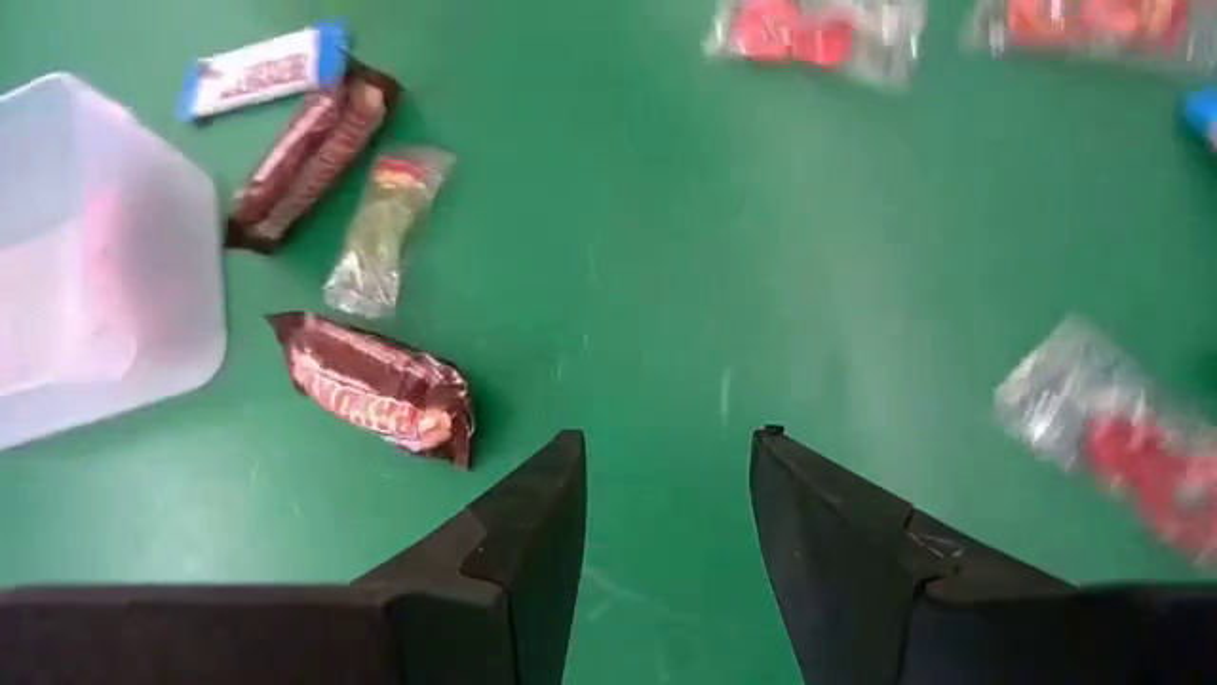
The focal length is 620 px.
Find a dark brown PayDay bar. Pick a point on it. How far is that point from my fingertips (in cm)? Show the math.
Where the fingertips would meet: at (671, 456), depth ≈ 11.0 cm
Dark brown PayDay bar: at (297, 174), depth ≈ 25.2 cm
Forward = object depth - fingertip depth = 25.2 - 11.0 = 14.2 cm
Right of the fingertips ≈ -14.0 cm
Down from the fingertips ≈ -9.1 cm
Distance = sqrt(forward^2 + right^2 + down^2) = sqrt(14.2^2 + (-14.0)^2 + (-9.1)^2) = 21.9 cm
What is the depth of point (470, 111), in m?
0.26
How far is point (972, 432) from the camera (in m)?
0.19
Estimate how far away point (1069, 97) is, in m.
0.20
